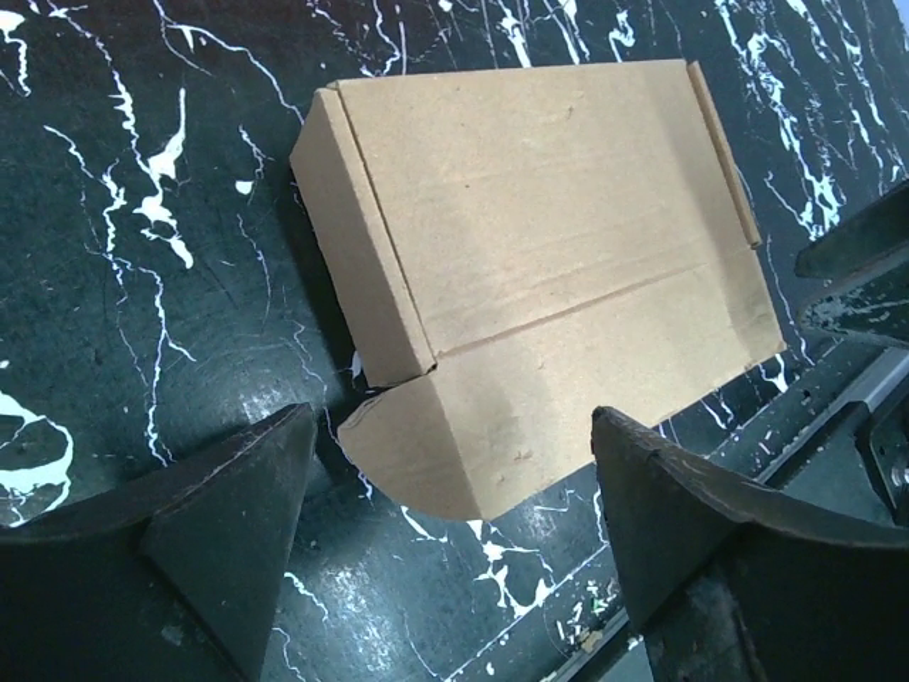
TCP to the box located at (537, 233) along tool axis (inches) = 2.9
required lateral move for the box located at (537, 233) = right
